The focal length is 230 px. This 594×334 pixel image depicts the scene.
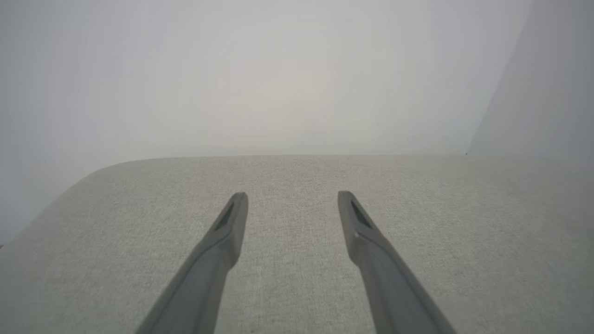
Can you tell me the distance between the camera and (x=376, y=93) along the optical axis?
0.604 m

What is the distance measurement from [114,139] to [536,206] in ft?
2.895

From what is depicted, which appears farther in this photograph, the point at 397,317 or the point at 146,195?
the point at 146,195

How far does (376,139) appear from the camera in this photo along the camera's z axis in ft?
2.202

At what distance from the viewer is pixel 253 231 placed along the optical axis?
0.258 m

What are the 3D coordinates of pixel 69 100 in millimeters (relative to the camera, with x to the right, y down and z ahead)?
(-552, -141, 532)

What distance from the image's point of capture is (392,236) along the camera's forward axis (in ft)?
0.829

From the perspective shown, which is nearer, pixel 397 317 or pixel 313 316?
pixel 397 317

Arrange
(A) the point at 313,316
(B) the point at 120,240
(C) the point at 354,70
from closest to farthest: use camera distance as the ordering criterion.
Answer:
(A) the point at 313,316 < (B) the point at 120,240 < (C) the point at 354,70

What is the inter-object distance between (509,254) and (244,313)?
0.282m

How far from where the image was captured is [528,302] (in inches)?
7.57

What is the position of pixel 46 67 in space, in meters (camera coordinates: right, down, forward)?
(-0.571, -0.208, 0.489)

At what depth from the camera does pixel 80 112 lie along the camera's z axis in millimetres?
548

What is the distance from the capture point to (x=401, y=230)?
26.1 centimetres

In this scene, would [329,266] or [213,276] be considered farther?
[329,266]

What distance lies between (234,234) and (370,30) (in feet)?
1.921

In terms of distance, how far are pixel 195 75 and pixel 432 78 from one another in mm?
609

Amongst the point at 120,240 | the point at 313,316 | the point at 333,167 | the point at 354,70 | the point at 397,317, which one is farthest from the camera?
the point at 354,70

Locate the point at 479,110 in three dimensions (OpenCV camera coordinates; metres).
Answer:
(0.554, -0.144, 0.662)

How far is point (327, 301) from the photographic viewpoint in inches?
7.57

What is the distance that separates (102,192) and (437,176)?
20.94 inches

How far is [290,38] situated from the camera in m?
0.514

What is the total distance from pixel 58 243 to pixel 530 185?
2.225 ft
